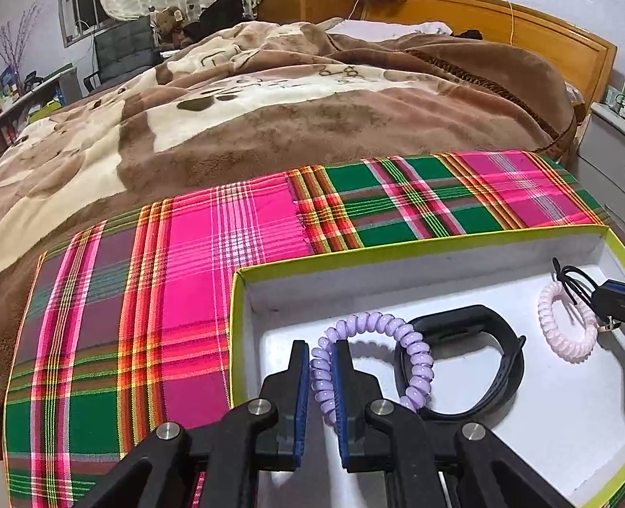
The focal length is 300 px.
sensor-to-brown blanket located at [278, 103] distance: 493 mm
the spot at [244, 194] camera range: 223 mm
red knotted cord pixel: can't see any red knotted cord
the spot at [333, 269] z distance from camera: 138 mm
black wristband (x, y): [464, 318]
